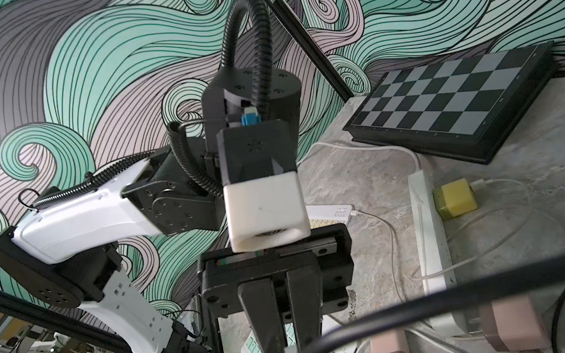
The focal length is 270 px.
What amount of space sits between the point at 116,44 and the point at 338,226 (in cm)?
76.1

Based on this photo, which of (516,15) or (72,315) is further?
(72,315)

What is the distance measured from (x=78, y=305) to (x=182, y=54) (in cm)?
60.2

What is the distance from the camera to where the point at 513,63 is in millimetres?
405

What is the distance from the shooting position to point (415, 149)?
498mm

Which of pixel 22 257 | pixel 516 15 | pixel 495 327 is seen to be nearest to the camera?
pixel 495 327

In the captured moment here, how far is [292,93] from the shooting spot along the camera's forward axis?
0.206 meters

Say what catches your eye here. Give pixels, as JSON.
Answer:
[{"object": "limp black cable", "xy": [482, 286]}]

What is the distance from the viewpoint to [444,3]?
469 mm

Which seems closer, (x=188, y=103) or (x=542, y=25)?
(x=542, y=25)

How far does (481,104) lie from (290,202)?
0.435 m

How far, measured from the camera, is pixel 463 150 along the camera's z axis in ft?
1.320

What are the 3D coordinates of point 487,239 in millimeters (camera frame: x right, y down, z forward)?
(253, 74, 320)

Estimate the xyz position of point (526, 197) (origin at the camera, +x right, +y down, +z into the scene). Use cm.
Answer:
(29.5, 2.5, 31.5)

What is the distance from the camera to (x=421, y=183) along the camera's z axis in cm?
39.8

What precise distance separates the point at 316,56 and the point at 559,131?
635 mm

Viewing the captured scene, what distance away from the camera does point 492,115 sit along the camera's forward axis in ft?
1.238

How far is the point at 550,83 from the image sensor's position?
385 mm
